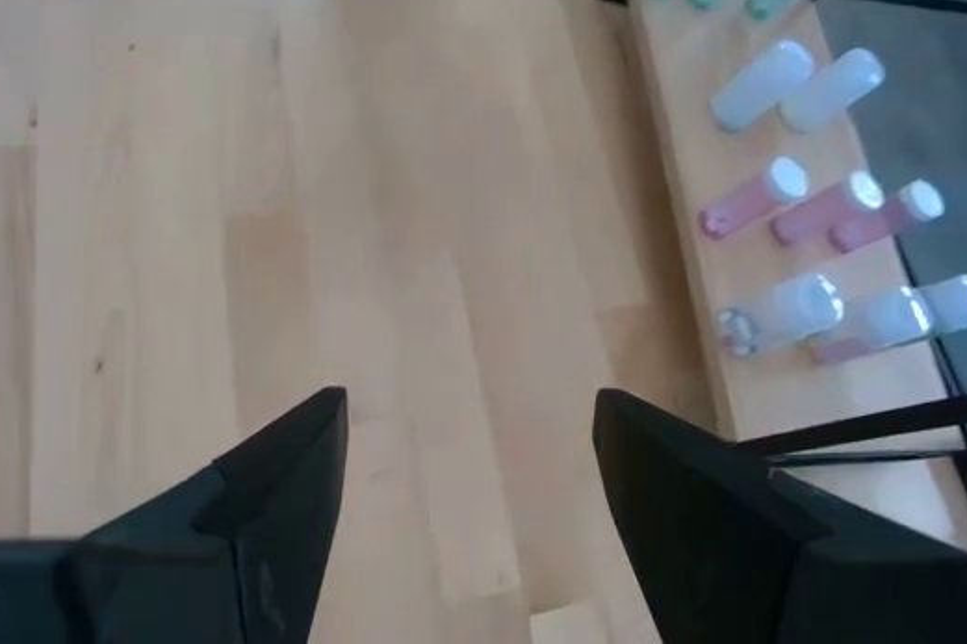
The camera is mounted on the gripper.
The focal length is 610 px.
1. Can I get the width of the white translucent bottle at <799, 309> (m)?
0.033 metres
